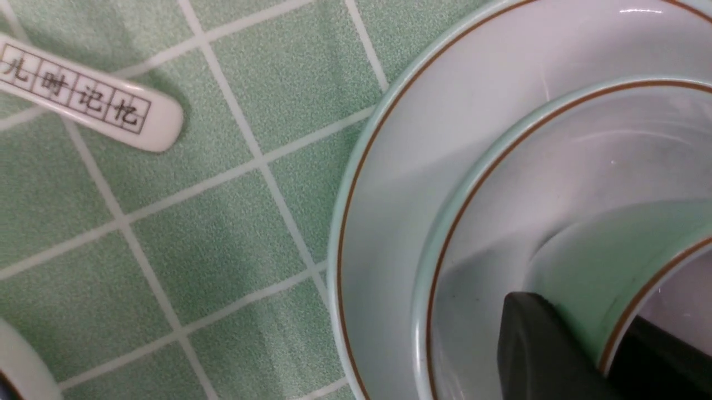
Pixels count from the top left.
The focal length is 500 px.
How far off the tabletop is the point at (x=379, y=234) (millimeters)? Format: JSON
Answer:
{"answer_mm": 17}
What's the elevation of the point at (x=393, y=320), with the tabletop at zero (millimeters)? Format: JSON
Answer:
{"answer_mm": 17}
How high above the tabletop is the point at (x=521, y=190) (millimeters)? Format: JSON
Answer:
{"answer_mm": 18}
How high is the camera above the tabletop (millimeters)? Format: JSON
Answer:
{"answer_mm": 162}
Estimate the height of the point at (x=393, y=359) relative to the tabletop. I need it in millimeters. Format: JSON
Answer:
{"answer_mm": 17}
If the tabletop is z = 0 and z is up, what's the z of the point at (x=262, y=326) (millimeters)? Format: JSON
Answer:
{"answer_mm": 0}
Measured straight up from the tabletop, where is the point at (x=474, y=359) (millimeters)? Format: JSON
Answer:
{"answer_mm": 17}
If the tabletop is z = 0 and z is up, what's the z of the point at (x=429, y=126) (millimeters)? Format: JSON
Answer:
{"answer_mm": 15}
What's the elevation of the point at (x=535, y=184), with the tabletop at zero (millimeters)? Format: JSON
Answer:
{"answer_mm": 18}
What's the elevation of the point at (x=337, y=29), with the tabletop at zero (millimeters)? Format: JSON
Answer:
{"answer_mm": 0}
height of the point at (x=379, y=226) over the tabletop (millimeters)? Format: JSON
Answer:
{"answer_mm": 16}
